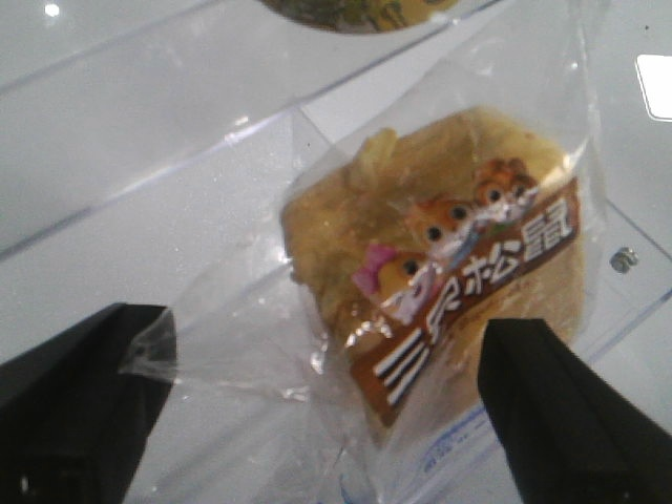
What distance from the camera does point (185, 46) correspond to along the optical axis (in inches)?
15.44

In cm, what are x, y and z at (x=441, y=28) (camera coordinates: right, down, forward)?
(8.2, -15.8, 40.8)

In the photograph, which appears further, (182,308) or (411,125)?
(411,125)

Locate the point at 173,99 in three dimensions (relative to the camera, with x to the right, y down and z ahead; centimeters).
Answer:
(-11.5, -9.2, 36.6)

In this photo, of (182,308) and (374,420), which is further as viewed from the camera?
(182,308)

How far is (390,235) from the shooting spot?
0.122 meters

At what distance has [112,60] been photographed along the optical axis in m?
0.383

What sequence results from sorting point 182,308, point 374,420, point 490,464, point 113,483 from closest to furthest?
point 113,483
point 374,420
point 490,464
point 182,308

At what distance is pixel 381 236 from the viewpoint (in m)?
0.122

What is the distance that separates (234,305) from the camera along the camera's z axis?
28.7 centimetres

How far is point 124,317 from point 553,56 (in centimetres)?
39.4

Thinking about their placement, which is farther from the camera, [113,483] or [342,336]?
[342,336]

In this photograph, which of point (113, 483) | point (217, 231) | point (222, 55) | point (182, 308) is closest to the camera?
point (113, 483)

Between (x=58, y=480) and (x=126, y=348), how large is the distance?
2.8 centimetres

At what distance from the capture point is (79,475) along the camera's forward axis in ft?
0.207

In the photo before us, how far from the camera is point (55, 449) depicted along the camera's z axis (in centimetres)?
6.5

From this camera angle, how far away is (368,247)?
120 mm

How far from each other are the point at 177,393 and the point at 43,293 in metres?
0.099

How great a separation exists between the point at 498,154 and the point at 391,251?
0.152 ft

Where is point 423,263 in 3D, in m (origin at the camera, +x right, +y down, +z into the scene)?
(0.020, 0.008, 0.119)

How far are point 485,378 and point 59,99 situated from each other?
36.1cm

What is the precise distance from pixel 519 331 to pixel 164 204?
265mm

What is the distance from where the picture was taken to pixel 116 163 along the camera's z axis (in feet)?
1.104
